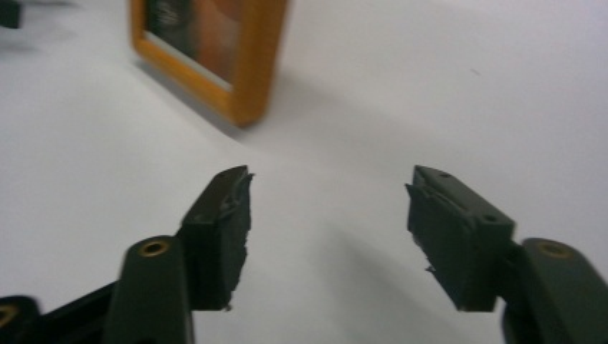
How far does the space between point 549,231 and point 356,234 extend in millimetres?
86

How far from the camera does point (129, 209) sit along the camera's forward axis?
0.153 metres

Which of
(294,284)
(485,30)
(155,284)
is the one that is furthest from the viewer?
(485,30)

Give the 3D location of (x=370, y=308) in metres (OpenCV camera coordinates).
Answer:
(0.026, 0.054, 0.122)

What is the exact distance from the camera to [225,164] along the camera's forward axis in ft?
0.546

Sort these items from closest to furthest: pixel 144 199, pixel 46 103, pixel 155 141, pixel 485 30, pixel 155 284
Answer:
pixel 155 284, pixel 144 199, pixel 155 141, pixel 46 103, pixel 485 30

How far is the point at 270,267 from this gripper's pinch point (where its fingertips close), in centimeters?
4.6

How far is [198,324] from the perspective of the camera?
0.397 feet

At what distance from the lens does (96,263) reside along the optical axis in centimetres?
13.8

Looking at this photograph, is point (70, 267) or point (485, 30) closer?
point (70, 267)

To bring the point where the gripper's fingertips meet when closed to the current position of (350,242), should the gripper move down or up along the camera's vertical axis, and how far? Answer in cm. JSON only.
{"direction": "down", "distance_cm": 2.5}

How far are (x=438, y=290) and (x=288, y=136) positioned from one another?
105 mm

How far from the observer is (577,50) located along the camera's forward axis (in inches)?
8.35

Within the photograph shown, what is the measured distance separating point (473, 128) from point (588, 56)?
0.114 m

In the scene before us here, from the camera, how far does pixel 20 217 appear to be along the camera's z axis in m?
0.154

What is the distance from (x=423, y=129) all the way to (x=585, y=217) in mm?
83

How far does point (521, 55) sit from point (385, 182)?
149mm

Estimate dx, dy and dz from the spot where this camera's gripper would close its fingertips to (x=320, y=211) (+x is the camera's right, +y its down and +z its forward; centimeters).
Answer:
(-0.1, 1.2, 3.6)

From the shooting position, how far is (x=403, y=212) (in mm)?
146

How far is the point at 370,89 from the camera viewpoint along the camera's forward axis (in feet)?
0.645

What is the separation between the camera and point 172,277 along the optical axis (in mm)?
57

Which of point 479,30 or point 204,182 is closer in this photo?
point 204,182

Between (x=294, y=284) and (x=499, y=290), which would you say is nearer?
(x=499, y=290)

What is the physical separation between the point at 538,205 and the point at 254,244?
0.438ft

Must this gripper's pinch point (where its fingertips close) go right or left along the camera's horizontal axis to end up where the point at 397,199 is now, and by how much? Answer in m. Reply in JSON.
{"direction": "right", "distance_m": 0.037}

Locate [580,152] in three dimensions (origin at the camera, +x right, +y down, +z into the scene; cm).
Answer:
(14.5, -1.0, 16.3)

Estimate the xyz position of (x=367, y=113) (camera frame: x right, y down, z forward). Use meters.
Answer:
(0.038, -0.034, 0.184)
